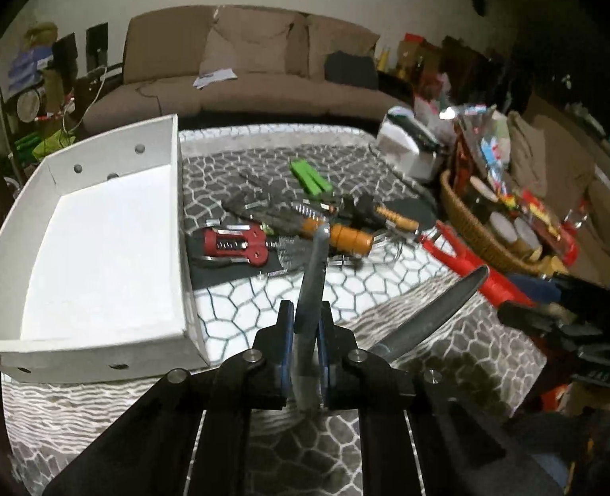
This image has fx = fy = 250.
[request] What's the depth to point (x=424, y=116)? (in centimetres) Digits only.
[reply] 54.6
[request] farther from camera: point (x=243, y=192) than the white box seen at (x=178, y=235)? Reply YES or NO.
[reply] YES
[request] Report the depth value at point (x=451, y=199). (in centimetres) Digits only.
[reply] 41.8
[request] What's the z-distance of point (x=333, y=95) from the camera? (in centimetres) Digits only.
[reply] 109.0
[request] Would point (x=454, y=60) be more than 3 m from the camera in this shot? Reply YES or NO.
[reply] NO
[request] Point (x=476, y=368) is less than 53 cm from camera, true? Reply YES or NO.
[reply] YES
